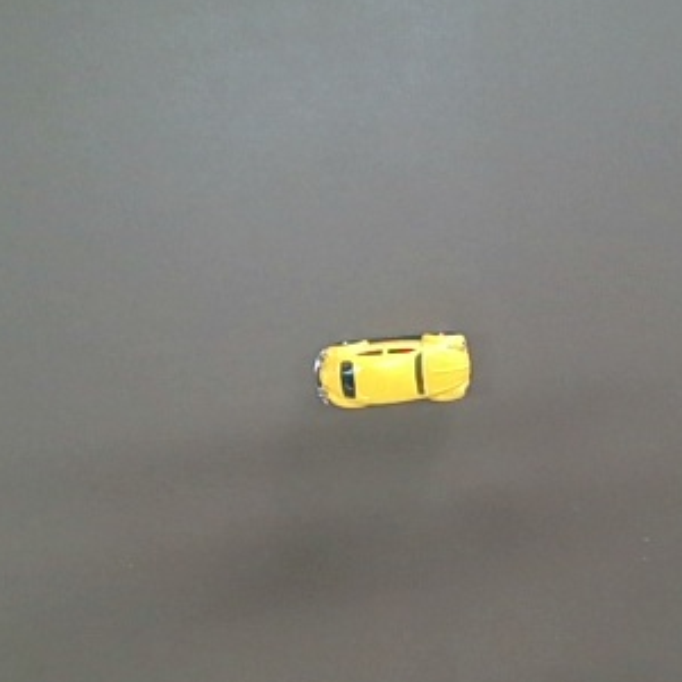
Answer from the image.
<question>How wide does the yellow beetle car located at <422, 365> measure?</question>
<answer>1.8 inches</answer>
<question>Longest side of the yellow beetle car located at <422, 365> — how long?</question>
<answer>4.2 inches</answer>
